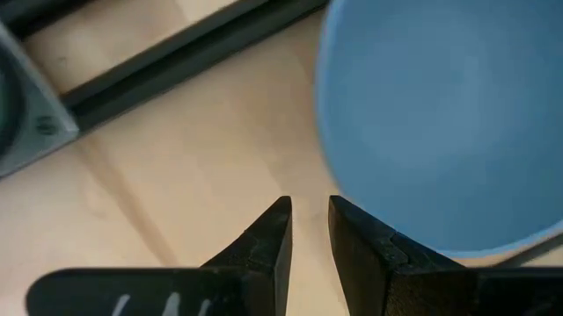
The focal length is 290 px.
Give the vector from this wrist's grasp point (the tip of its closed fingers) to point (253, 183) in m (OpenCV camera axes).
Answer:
(-0.029, -0.004, 0.072)

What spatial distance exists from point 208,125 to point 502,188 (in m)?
0.17

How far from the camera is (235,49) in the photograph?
0.476 feet

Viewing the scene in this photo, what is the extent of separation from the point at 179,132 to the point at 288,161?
6.7 cm

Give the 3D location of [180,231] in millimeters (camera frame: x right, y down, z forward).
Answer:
(-67, 46, 185)

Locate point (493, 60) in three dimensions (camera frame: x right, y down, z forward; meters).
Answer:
(0.124, -0.060, 0.166)

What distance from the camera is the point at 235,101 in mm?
166

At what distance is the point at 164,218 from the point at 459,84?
199 millimetres

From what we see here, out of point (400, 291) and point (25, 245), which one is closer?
point (400, 291)

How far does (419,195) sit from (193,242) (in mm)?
144

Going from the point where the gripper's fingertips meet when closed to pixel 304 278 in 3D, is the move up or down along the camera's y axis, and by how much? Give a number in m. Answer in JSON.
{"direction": "down", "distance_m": 0.067}

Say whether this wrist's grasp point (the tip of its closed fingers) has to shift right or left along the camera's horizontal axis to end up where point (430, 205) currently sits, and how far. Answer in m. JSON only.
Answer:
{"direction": "right", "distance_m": 0.073}

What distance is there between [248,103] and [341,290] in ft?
0.51

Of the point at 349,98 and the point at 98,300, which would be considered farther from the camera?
the point at 349,98

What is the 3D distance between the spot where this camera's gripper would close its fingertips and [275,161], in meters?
0.07

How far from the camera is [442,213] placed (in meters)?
0.15

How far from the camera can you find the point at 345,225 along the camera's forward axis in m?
0.08

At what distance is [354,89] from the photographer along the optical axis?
162 mm

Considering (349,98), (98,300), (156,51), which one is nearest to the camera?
(98,300)

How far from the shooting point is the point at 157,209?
17.9 centimetres

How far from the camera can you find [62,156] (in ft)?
0.54

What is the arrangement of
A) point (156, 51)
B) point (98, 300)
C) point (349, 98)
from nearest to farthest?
point (98, 300) → point (156, 51) → point (349, 98)

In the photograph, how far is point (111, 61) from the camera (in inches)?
5.98

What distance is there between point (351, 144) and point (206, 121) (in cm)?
8.6

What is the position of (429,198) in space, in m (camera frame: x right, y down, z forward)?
(0.084, 0.022, 0.163)

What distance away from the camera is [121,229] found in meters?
0.18

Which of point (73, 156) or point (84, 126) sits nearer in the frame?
point (84, 126)
